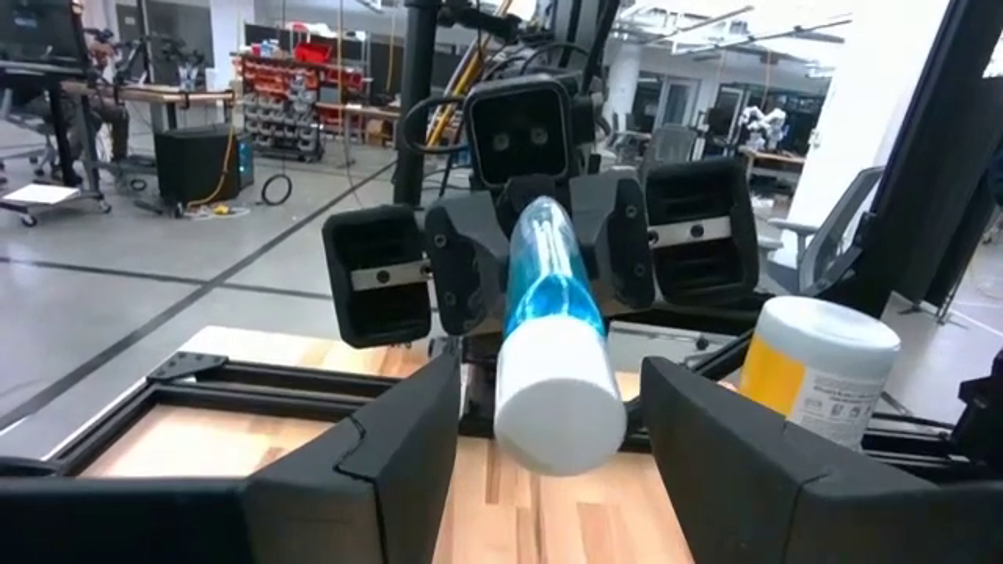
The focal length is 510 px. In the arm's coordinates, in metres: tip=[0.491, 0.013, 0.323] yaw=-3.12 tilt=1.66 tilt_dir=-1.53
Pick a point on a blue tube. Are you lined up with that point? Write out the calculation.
Blue tube: pixel (549, 276)
Where the gripper would land if it went straight down: (552, 375)
Offset right in the image: about -0.003 m
Offset up in the image: about 0.009 m
Image right, in the arm's axes = (cos(yaw), sin(yaw)) = (cos(-3.12), sin(-3.12)) = (-1.000, -0.022)
Image up, in the arm's axes = (-sin(yaw), cos(yaw)) = (0.022, -1.000)
Move = offset right * image right + offset up * image up = -0.003 * (-1.000, -0.022) + 0.009 * (0.022, -1.000) = (0.003, -0.009) m
New position = tip + move = (0.491, 0.013) + (0.003, -0.009) = (0.494, 0.004) m
Distance to move = sqrt(0.003^2 + (-0.009)^2) = 0.009 m
Lined up (within 0.02 m)? 0.009 < 0.02, so yes
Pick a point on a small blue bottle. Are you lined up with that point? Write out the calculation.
Small blue bottle: pixel (558, 406)
Where the gripper would land if it went straight down: (552, 375)
Offset right in the image: about -0.001 m
Offset up in the image: about -0.023 m
Image right, in the arm's axes = (cos(yaw), sin(yaw)) = (cos(-3.12), sin(-3.12)) = (-1.000, -0.022)
Image up, in the arm's axes = (-sin(yaw), cos(yaw)) = (0.022, -1.000)
Move = offset right * image right + offset up * image up = -0.001 * (-1.000, -0.022) + (-0.023) * (0.022, -1.000) = (0.000, 0.023) m
New position = tip + move = (0.491, 0.013) + (0.000, 0.023) = (0.491, 0.036) m
Distance to move = sqrt(0.000^2 + 0.023^2) = 0.023 m
Lined up (within 0.02 m)? 0.023 >= 0.02, so no
